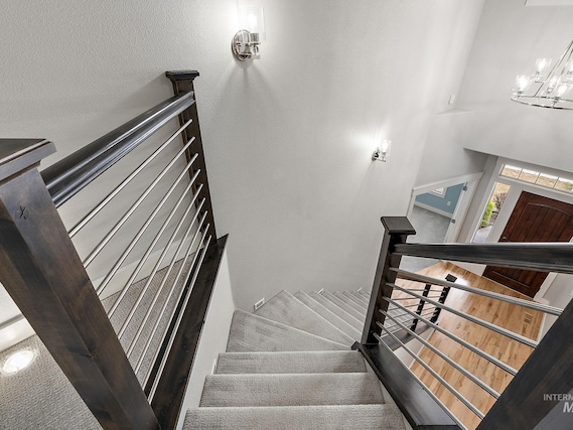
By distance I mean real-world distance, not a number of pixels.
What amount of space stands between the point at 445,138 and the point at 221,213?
4.13m

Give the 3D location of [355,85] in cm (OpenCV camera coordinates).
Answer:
(68, -126, 279)

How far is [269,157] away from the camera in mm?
2278

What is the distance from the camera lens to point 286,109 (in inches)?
88.5

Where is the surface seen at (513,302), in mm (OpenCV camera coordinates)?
(658, 255, 821)

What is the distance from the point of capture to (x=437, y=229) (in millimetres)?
6992

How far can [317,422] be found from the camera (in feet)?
3.90

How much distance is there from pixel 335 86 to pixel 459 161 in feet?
11.4

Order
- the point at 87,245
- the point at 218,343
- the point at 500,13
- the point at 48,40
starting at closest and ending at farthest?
the point at 48,40 → the point at 87,245 → the point at 218,343 → the point at 500,13

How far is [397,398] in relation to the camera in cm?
122

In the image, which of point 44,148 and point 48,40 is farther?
point 48,40

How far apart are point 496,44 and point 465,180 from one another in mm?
2138

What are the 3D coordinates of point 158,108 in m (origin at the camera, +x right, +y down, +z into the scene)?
(-0.49, -0.41, 1.13)

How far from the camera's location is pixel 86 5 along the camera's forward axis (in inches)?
44.9

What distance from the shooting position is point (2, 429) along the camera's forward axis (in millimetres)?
1030

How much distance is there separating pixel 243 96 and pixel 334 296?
2.84 m

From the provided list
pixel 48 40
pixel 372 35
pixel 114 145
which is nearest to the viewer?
pixel 114 145

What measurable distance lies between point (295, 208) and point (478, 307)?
3.98 metres

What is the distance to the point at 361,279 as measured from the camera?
4458mm

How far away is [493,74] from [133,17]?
200 inches

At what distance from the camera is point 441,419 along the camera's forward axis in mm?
1094

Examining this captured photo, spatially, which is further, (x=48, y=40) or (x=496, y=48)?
(x=496, y=48)

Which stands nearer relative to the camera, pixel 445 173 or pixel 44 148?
pixel 44 148
